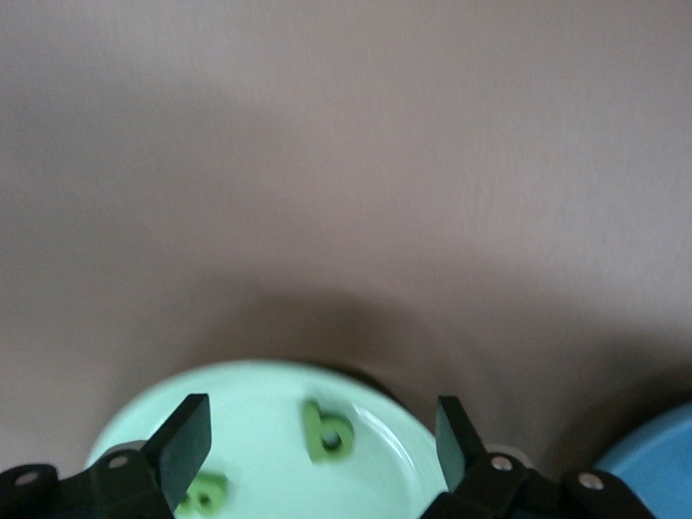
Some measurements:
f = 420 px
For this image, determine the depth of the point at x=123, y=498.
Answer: 8.7cm.
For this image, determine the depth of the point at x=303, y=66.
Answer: 18.2cm.
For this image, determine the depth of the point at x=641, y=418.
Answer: 21.2cm.
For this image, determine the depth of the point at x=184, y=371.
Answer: 21.8cm.
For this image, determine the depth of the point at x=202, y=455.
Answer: 14.5cm.
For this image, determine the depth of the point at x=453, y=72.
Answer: 17.9cm.
